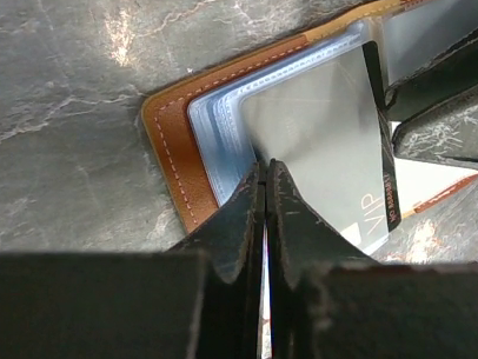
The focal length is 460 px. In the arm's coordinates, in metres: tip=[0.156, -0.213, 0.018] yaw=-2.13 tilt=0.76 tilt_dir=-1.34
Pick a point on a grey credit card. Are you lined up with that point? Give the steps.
Grey credit card: pixel (313, 123)
Going straight down, the gripper lands at: (246, 162)
Error right in the image: about 0.023 m
Error up in the image: about 0.012 m
Image right, in the arm's axes = (cos(yaw), sin(yaw)) = (cos(-2.13), sin(-2.13)) = (-0.531, -0.848)
Image up, in the arm's axes = (-sin(yaw), cos(yaw)) = (0.848, -0.531)
Move = error right * image right + error up * image up = 0.023 * (-0.531, -0.848) + 0.012 * (0.848, -0.531) = (-0.002, -0.026) m
Target = tip + move = (0.156, -0.213) + (-0.002, -0.026) = (0.154, -0.239) m
Distance to move = sqrt((-0.002)^2 + (-0.026)^2) = 0.026 m
Lined up (within 0.02 m)? 0.026 >= 0.02, so no
